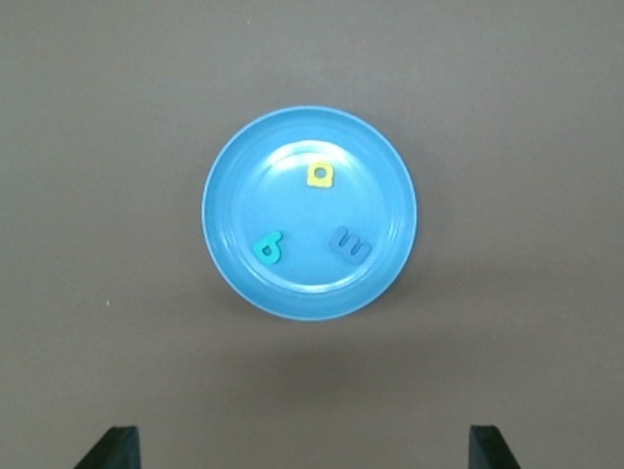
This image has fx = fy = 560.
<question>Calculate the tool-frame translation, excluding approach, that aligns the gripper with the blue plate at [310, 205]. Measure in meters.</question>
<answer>left by 0.020 meters, then up by 0.050 meters</answer>
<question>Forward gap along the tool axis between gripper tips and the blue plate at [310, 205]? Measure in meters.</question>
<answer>0.373 meters</answer>
